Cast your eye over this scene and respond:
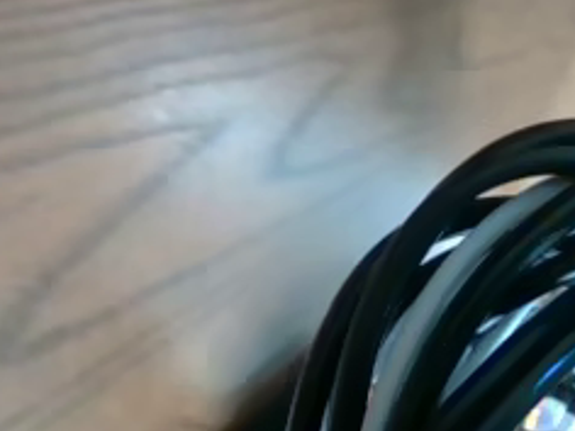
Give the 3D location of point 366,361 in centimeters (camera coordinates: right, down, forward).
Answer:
(1.0, 1.8, 9.8)

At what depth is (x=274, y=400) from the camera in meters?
0.46

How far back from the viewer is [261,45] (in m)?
0.28

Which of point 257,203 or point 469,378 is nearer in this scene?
point 469,378

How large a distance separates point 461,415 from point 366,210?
36.2 cm

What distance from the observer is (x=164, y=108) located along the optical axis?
0.25 metres

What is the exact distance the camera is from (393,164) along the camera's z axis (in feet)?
1.50

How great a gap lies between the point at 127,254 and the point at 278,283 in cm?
13.5

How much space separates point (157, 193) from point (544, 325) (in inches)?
7.09

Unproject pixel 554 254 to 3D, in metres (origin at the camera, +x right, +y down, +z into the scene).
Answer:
(0.036, 0.005, 0.105)

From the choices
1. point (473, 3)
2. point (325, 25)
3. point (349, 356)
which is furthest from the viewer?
point (473, 3)

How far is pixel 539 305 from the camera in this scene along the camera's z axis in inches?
4.12

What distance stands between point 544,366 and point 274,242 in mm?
265

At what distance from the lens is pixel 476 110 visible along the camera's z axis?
559 millimetres

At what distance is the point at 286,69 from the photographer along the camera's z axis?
30.0 cm

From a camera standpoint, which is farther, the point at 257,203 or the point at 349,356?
the point at 257,203

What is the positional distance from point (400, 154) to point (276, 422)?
0.17m

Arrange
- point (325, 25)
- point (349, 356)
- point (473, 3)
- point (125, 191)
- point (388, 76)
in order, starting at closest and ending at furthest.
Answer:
point (349, 356) < point (125, 191) < point (325, 25) < point (388, 76) < point (473, 3)

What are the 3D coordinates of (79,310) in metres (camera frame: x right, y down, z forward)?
(-0.065, 0.030, 0.257)

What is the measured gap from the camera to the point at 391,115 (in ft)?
1.37

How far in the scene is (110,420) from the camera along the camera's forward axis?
0.30m

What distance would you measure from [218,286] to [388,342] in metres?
0.23

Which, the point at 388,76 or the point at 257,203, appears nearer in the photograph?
the point at 257,203
